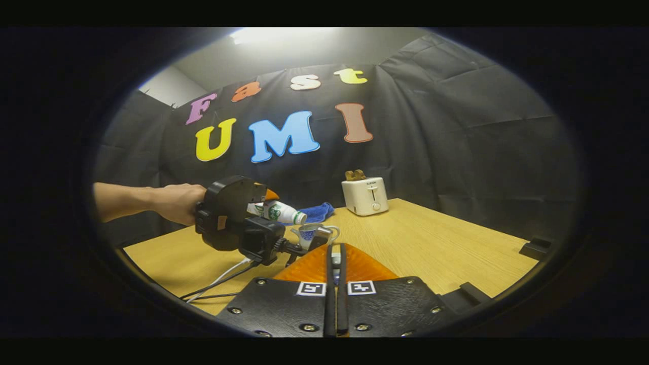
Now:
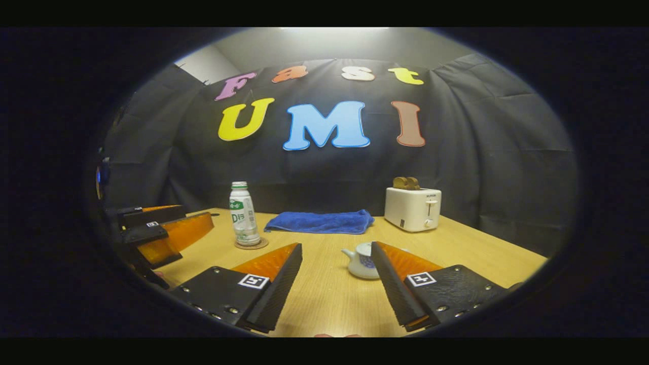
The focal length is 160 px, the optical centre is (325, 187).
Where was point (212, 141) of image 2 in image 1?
[192, 163]
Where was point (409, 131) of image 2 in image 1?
[355, 129]
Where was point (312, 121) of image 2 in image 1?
[270, 135]
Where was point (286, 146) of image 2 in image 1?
[253, 159]
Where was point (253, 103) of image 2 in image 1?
[220, 125]
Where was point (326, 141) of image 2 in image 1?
[284, 150]
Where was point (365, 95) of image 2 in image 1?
[313, 103]
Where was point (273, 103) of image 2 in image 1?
[236, 122]
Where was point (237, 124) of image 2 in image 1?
[210, 146]
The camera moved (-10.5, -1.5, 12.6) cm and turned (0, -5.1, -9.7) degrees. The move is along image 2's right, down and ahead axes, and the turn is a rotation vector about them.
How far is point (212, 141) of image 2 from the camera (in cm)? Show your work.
In image 1: (192, 163)
Lens distortion: too large to triangulate
Depth ~ 71.3 cm
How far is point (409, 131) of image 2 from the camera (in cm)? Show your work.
In image 1: (355, 129)
Lens distortion: too large to triangulate
Depth ~ 61.6 cm
